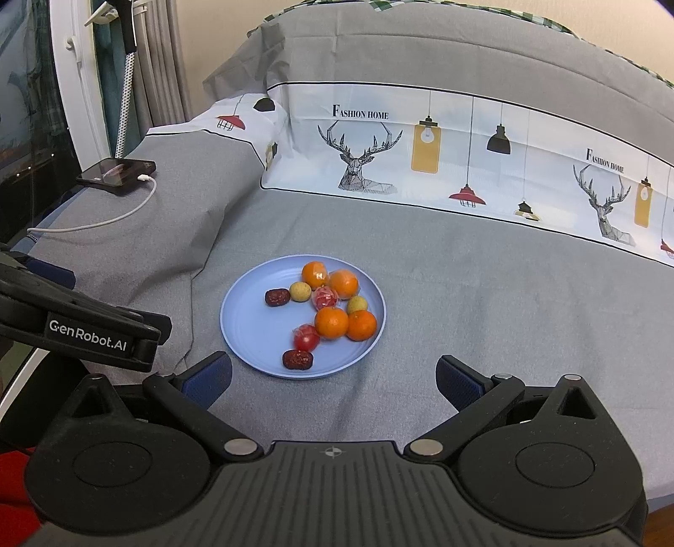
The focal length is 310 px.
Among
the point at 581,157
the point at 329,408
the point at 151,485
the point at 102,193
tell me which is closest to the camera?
the point at 151,485

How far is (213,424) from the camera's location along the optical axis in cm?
6.5

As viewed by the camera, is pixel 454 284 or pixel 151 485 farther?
pixel 454 284

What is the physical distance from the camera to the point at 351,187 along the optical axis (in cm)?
65.3

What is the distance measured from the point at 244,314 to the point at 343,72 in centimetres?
57.7

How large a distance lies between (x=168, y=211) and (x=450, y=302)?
1.328ft

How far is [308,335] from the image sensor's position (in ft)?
1.120

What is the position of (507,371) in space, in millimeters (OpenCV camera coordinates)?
(202, 105, 320)

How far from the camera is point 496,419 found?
67 millimetres

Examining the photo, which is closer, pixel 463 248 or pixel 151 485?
pixel 151 485

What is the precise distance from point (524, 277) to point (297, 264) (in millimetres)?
355

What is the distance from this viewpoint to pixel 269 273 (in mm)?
436

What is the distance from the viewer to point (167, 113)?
0.838 metres

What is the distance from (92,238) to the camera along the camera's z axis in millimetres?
295

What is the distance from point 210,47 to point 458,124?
34.04 inches

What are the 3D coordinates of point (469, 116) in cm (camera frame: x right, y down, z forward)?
(29.4, -36.8, 58.4)

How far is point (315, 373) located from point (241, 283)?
16.2 centimetres

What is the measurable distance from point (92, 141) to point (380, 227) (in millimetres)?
1080

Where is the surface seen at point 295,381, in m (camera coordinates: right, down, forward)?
(-0.043, 0.107, 0.328)

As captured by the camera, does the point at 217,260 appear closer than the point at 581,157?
Yes

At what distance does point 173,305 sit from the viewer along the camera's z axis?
375 millimetres

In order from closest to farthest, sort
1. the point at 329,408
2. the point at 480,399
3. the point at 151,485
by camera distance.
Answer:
the point at 151,485
the point at 480,399
the point at 329,408

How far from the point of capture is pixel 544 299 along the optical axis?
40.1cm
